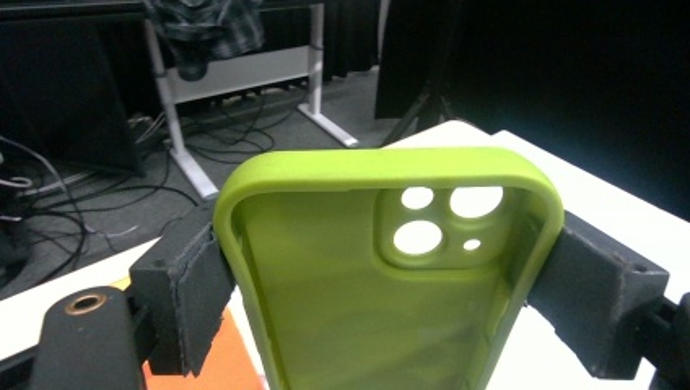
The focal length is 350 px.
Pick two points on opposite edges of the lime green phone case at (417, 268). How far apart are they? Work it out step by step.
True size ~ 7.1 cm
Opposite edges: (231, 268), (541, 268)
Size in pixels = 541 - 231 = 310 px
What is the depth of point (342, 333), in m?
0.105
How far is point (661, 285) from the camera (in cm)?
6.2
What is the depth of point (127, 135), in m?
1.283
